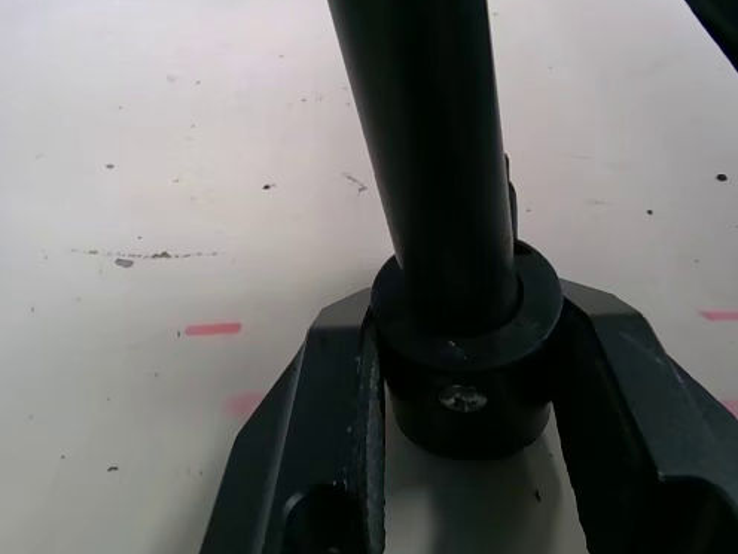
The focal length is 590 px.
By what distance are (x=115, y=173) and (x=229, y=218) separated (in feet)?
0.126

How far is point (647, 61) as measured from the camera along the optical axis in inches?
6.80

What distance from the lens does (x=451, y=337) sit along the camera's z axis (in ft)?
0.258

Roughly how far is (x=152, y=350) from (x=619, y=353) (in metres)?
0.086

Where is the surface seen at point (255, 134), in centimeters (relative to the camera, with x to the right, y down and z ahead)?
(-3.1, -3.8, 15.8)

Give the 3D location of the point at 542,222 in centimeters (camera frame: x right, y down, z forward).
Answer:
(3.9, -1.2, 13.0)

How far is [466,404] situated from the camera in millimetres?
80

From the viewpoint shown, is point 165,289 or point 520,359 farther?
point 165,289

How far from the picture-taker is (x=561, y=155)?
0.145 metres

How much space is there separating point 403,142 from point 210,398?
65mm

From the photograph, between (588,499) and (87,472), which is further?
(87,472)

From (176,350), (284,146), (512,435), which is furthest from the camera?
(284,146)

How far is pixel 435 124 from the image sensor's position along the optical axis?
6.2cm

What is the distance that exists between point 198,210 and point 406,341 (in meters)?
0.080

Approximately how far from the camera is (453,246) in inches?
2.80

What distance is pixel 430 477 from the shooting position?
0.095 m

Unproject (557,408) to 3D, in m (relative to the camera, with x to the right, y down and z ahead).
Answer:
(0.028, 0.019, 0.085)

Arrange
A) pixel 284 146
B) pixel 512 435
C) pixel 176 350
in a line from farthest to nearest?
pixel 284 146 → pixel 176 350 → pixel 512 435

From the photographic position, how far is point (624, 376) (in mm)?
65

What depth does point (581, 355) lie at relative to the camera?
0.074 metres

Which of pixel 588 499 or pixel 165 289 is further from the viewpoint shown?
pixel 165 289

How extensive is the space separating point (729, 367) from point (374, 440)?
0.235 ft

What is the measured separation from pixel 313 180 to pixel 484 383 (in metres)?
0.083
